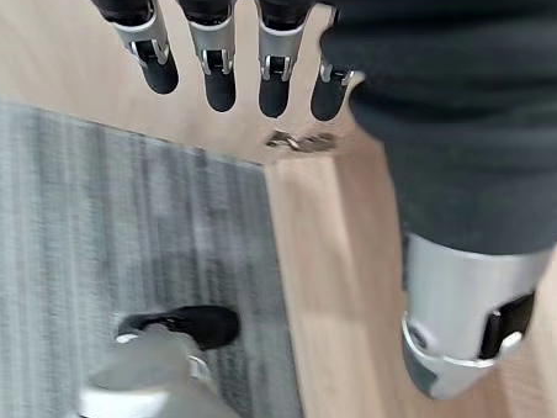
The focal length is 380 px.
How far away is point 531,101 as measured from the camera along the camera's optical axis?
0.056m

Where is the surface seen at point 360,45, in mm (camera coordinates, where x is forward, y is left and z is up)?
(62, -13, 26)

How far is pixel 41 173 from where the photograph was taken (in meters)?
0.551

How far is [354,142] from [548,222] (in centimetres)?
51.4

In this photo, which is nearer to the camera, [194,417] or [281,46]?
[281,46]

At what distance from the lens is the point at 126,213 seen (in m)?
0.582

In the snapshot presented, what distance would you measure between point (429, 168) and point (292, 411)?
2.105 ft

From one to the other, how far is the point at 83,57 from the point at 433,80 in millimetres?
425

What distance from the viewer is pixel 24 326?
51.3 centimetres

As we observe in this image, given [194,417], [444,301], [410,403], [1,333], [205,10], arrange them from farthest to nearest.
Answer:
1. [410,403]
2. [1,333]
3. [194,417]
4. [205,10]
5. [444,301]

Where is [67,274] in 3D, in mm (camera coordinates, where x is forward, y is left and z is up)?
(541, 309, -95)

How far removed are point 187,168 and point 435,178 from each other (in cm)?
59.1

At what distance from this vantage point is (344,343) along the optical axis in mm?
600

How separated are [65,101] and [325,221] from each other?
0.418 metres

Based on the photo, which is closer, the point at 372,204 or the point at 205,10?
the point at 205,10

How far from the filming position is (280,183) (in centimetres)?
63.0

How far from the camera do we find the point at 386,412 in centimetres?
59.7

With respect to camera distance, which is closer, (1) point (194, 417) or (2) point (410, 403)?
(1) point (194, 417)

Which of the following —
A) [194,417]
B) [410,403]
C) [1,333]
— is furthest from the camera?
[410,403]

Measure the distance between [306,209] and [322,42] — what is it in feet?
1.804

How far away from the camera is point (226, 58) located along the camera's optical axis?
6.38 inches

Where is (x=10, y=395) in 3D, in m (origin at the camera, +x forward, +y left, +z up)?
(0.494, 0.361, -0.251)

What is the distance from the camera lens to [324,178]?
24.85 inches
